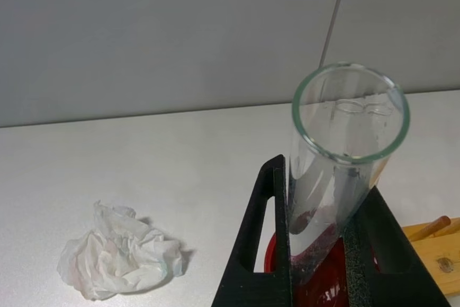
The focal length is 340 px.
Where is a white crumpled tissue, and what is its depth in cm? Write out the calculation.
Pixel: (117, 252)
Edge pixels: (97, 300), (147, 224)
Size in pixels = sqrt((147 - 97)**2 + (300 - 224)**2) = 91 px
True size ~ 7.2 cm
Distance = focal length * true size / size in pixels = 340 * 7.2 / 91 = 26.9 cm
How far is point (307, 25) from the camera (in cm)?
28.6
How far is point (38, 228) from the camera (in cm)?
28.8
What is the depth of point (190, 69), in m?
0.306
